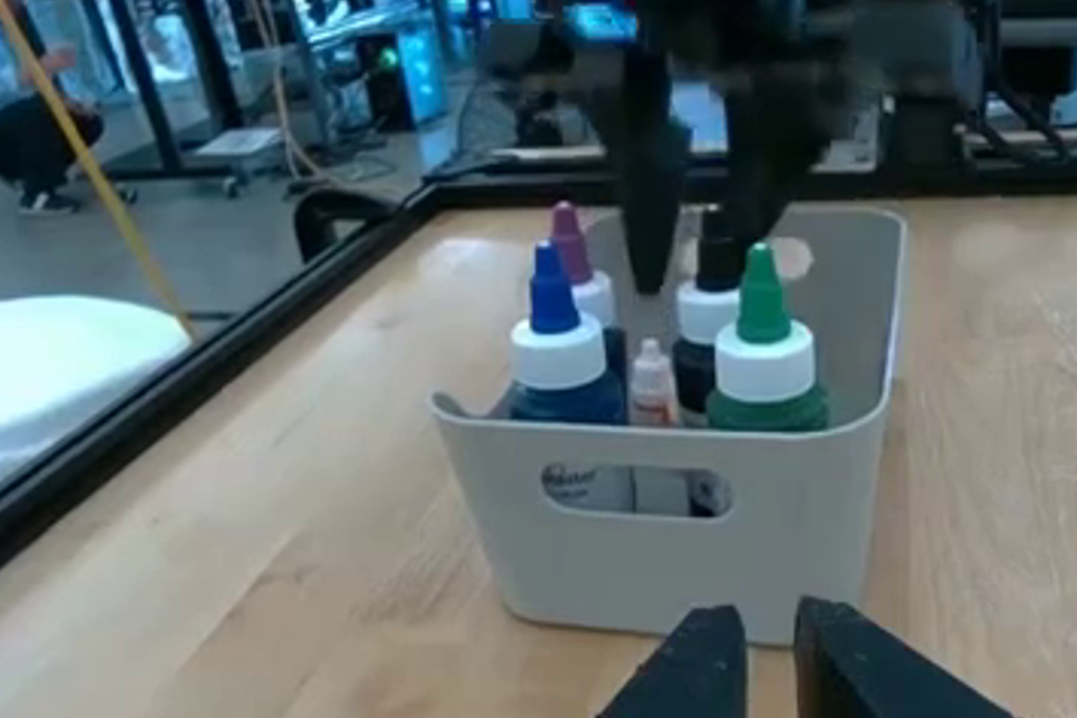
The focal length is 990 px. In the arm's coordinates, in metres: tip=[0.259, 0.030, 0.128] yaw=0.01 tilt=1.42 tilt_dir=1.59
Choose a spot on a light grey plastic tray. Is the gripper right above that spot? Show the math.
Light grey plastic tray: at (609, 570)
Going straight down, the gripper lands: below the picture
Gap right in the picture: about -0.036 m
Gap up in the picture: about 0.161 m
Picture right, in the arm's axes = (cos(yaw), sin(yaw)) = (cos(0.01), sin(0.01)) = (1.000, 0.010)
Picture up, in the arm's axes = (-sin(yaw), cos(yaw)) = (-0.010, 1.000)
Move = gap right * picture right + gap up * picture up = -0.036 * (1.000, 0.010) + 0.161 * (-0.010, 1.000) = (-0.038, 0.161) m
Target = tip + move = (0.259, 0.030) + (-0.038, 0.161) = (0.221, 0.191) m
Length of the move = sqrt((-0.038)^2 + 0.161^2) = 0.165 m
Lined up (within 0.02 m)? 0.165 >= 0.02, so no
